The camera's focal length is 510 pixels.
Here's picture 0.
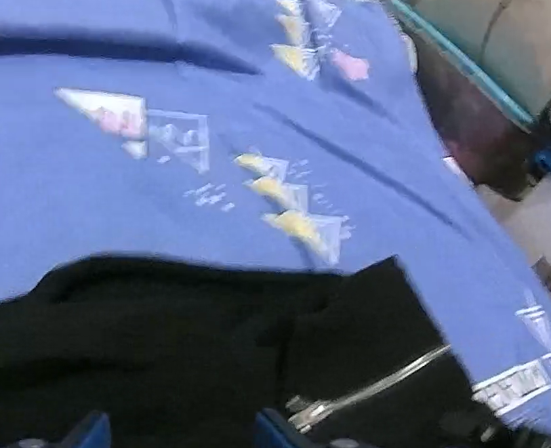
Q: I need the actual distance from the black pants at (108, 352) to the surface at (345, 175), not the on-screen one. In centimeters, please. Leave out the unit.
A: 38.4
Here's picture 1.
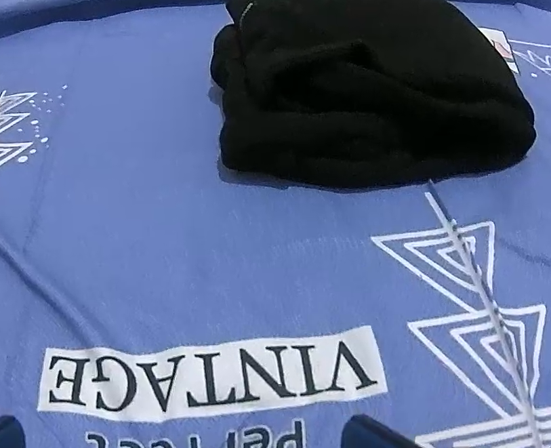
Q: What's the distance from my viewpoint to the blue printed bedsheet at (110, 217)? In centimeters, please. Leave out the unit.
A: 29.4
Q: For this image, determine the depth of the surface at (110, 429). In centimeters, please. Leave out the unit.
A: 20.3
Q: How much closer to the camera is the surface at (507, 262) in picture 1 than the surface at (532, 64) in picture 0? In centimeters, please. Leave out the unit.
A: 44.2
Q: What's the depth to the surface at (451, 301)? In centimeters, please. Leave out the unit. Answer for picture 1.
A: 25.4
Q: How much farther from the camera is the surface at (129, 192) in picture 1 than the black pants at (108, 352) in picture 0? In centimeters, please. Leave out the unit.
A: 11.0
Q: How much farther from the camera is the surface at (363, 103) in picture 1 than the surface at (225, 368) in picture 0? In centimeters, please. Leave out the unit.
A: 6.2
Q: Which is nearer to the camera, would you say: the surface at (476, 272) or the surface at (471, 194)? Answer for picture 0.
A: surface at (476, 272)
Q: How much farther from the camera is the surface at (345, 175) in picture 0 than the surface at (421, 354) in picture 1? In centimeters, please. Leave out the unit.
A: 30.6
